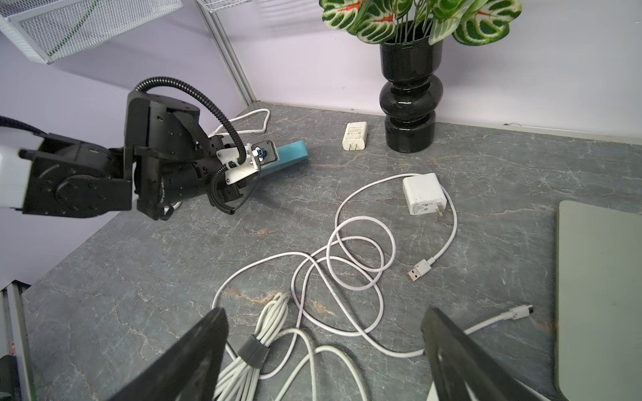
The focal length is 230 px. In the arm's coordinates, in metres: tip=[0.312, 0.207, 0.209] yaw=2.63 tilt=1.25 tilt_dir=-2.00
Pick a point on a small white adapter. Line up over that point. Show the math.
Small white adapter: at (355, 134)
Spot straight below the gripper: (371, 388)
Gap right in the picture ~ 0.027 m (measured parallel to the ground, though from here the point appears left of the landing spot)
Gap up in the picture ~ 0.380 m
Picture right, in the arm's axes = (cos(yaw), sin(yaw)) = (cos(2.63), sin(2.63)) = (-0.872, 0.490)
Picture up, in the arm's axes = (-sin(yaw), cos(yaw)) = (-0.490, -0.872)
Move = gap right * picture right + gap up * picture up = 0.027 * (-0.872, 0.490) + 0.380 * (-0.490, -0.872) = (-0.210, -0.318) m
Goal = tip + move = (0.312, 0.207) + (-0.210, -0.318) = (0.102, -0.111) m
Distance to move = sqrt((-0.210)**2 + (-0.318)**2) = 0.381 m
Lined up to begin with (within 0.02 m)? 0.381 >= 0.02, so no
